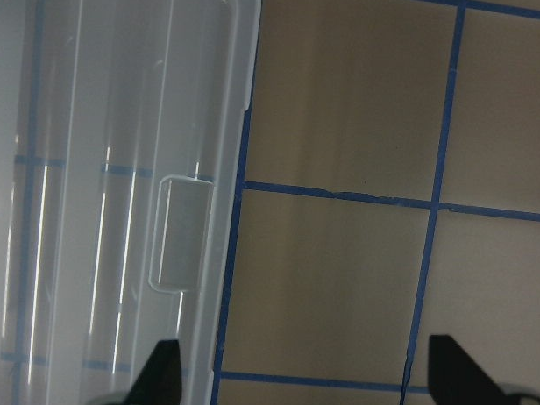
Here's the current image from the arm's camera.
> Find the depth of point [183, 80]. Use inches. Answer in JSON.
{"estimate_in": 18.0}
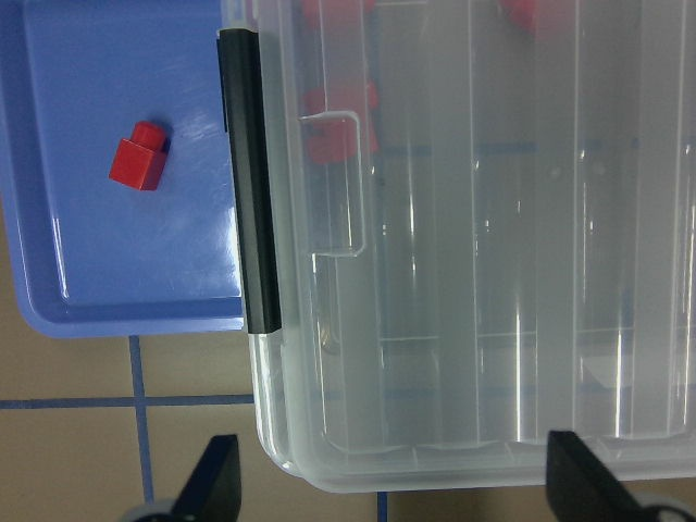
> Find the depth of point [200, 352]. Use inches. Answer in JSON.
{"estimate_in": 19.4}
